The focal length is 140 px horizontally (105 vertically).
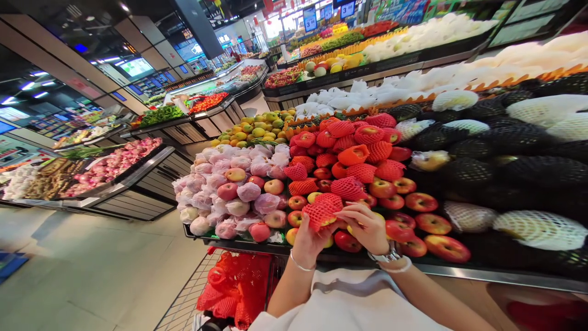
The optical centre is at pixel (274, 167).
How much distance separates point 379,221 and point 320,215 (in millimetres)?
103

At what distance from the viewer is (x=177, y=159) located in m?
2.178

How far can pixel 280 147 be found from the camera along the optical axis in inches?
26.16

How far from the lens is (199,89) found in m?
5.100

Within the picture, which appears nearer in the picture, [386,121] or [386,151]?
[386,151]

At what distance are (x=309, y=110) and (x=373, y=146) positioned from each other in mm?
583

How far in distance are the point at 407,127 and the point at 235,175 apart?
65.9cm

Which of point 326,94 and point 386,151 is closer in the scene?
point 386,151

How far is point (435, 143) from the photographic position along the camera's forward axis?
0.434 meters

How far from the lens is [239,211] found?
0.540 metres

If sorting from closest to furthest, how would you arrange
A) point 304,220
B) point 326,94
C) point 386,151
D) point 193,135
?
point 304,220
point 386,151
point 326,94
point 193,135

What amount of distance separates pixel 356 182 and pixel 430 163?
9.52 inches

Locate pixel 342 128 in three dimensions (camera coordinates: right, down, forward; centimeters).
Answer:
(24.5, -18.6, 52.0)

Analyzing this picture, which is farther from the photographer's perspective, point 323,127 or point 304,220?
point 323,127

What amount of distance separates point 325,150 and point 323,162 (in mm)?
83

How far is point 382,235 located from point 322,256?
0.244 metres

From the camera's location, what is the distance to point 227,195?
0.551m

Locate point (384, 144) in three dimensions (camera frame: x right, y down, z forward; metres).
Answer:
(0.351, -0.097, 0.464)

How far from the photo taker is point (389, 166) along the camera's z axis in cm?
44.0

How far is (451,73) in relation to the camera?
2.288 ft

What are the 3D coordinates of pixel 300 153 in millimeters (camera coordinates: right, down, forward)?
(119, -83, 654)

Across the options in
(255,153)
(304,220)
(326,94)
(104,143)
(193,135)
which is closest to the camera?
(304,220)

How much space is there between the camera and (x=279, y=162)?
0.627m
